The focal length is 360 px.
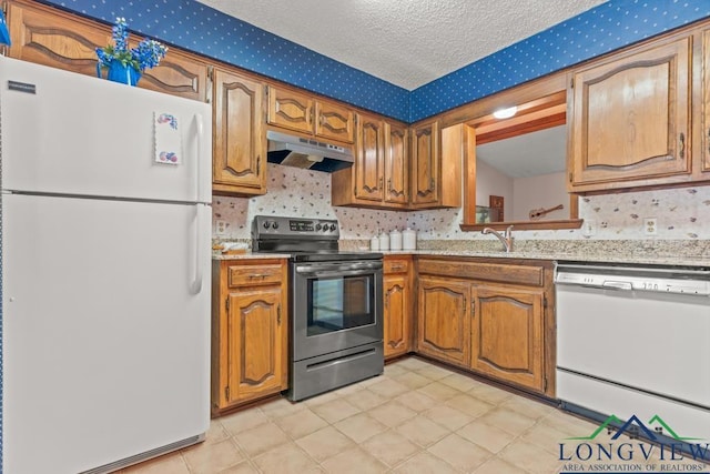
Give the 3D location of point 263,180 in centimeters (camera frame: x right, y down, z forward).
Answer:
(-64, -40, 250)

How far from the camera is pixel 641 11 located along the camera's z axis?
2.07m

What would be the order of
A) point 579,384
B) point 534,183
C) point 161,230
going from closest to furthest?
point 161,230, point 579,384, point 534,183

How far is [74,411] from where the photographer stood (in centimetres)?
145

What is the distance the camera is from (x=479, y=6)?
224 centimetres

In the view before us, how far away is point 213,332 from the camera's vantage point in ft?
6.82

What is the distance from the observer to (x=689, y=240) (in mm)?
2076

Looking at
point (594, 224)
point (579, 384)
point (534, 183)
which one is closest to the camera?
point (579, 384)

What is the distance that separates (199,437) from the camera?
1.80 meters

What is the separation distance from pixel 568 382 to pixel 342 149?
2184 millimetres

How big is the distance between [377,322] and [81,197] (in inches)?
77.9

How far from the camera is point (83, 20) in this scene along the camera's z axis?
1.90 m

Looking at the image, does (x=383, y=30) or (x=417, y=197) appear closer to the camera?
(x=383, y=30)

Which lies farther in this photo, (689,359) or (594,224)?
(594,224)

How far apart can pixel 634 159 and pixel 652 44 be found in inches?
25.6

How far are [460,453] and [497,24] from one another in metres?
2.64

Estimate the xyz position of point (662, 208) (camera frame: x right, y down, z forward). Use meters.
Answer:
(1.89, -0.18, 2.19)

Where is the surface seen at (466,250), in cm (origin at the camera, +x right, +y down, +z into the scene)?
(102, 12, 326)

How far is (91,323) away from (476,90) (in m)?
3.00

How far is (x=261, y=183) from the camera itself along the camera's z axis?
249 centimetres

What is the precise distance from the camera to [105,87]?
1521mm

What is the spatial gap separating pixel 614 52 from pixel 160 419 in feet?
10.6

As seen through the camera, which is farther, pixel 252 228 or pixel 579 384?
pixel 252 228
